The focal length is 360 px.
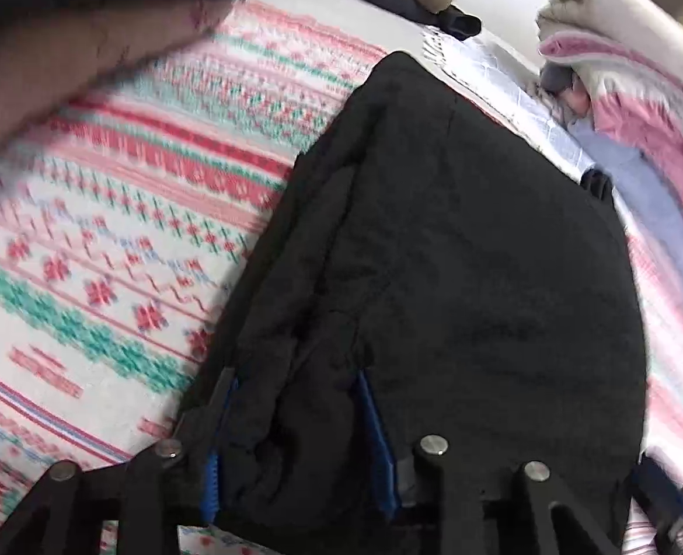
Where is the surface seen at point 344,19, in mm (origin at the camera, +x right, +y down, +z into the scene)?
(18, -398, 452)

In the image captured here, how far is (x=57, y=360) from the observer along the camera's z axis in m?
0.11

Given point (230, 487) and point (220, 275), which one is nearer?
point (230, 487)

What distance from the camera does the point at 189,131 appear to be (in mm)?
204

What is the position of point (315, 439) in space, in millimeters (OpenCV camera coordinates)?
(-7, 48, 100)

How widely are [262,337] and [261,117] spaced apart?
180 mm

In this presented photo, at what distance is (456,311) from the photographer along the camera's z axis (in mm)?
161

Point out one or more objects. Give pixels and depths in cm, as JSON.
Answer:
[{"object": "large black garment", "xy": [457, 272], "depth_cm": 17.1}]

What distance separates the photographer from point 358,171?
18.5 cm

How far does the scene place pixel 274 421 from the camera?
0.10m

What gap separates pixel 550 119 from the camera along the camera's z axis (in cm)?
56.6

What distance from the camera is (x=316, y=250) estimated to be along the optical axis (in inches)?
6.05

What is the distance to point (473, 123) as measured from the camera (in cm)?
23.1

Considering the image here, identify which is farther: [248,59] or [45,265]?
[248,59]

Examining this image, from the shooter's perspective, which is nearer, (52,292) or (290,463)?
(290,463)

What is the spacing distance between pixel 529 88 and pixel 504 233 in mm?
711

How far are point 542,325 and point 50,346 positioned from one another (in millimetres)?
244

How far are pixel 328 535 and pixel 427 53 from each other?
0.63 meters
